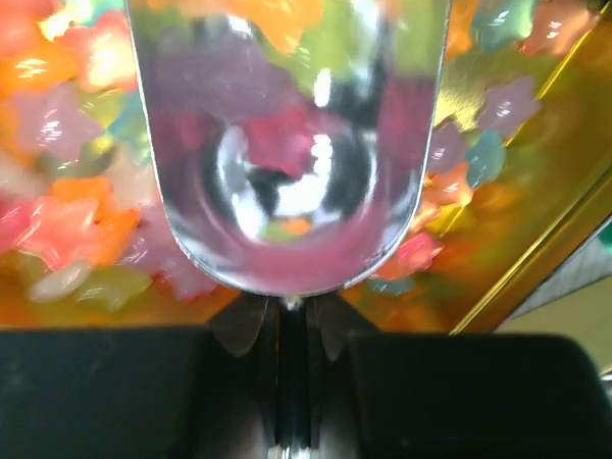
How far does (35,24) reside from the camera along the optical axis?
4.23 inches

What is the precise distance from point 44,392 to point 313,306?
0.072m

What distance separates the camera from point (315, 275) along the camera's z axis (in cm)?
10.7

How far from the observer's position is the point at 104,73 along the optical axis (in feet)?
0.377

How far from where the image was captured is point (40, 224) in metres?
0.134

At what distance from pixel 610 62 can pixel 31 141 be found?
0.569 ft

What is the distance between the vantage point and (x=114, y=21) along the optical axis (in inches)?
4.29

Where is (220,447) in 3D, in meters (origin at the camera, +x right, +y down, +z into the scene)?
(-0.011, 0.029, 0.053)

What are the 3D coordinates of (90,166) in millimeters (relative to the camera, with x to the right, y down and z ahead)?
(-70, -20, 129)

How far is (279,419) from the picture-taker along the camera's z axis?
0.308ft

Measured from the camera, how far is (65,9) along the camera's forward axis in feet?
0.352

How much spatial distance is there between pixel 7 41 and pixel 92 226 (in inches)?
2.35

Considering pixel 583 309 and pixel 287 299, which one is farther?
pixel 583 309

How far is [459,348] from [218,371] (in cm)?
2.5

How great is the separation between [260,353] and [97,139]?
9.3cm

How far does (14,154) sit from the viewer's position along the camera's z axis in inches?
4.76

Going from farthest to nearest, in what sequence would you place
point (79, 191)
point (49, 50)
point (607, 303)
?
1. point (607, 303)
2. point (79, 191)
3. point (49, 50)

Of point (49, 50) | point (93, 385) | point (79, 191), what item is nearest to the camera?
point (93, 385)

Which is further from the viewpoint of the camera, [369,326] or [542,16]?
[542,16]

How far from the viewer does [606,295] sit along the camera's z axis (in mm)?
247

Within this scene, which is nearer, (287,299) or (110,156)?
(287,299)

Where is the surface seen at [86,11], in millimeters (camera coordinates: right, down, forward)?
(-61, -60, 108)
